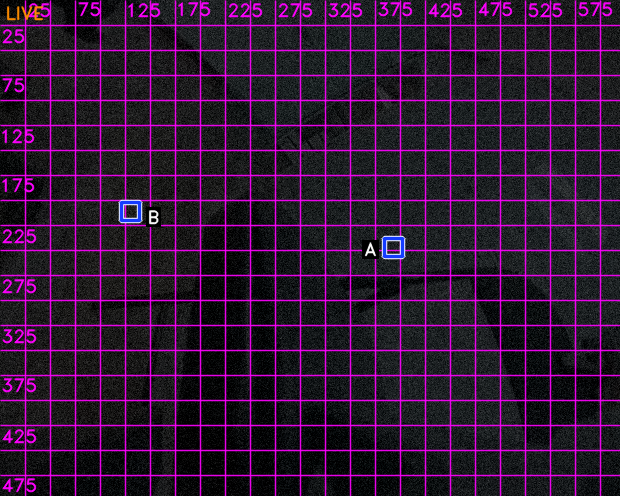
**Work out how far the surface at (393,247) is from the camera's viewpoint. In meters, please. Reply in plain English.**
By my estimate, the surface at (393,247) is 1.23 metres from the camera.

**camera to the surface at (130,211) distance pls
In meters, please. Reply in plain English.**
The estimated depth of the surface at (130,211) from the camera is 0.50 metres.

